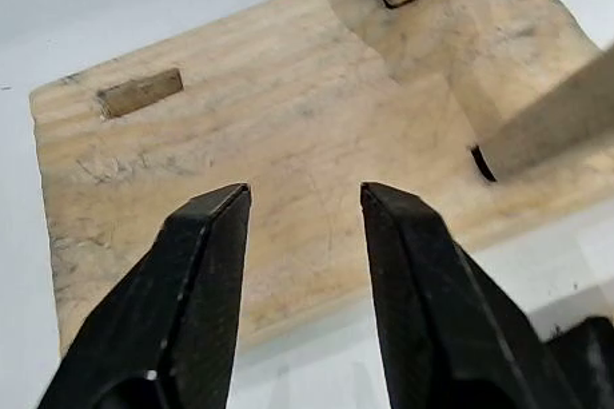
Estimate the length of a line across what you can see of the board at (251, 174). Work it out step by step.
Actual size ≈ 24.5 cm
Edge pixels: (51, 251), (592, 44)
Apparent size = √((592 − 51)² + (251 − 44)²) = 579 px
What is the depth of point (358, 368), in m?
0.156
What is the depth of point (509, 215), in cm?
16.5
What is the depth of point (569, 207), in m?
0.166
